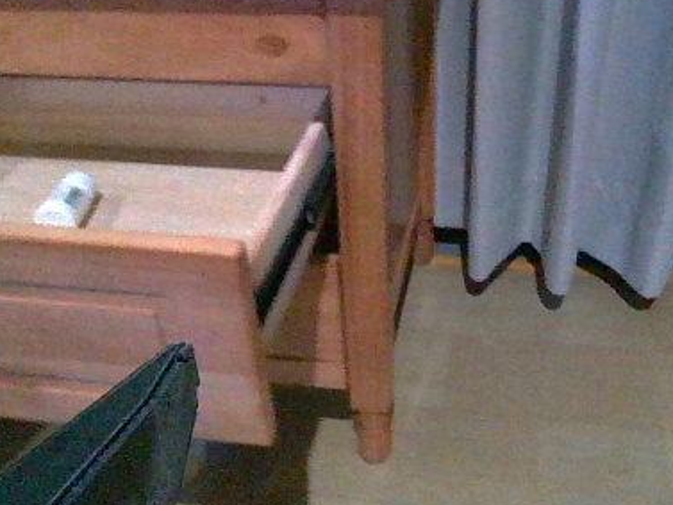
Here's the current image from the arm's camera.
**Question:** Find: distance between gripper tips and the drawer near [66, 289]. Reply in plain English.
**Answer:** 34.1 cm in a straight line.

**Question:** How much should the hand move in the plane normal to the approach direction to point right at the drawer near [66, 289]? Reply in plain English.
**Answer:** It's 19.9 cm to the left and 15.6 cm down.

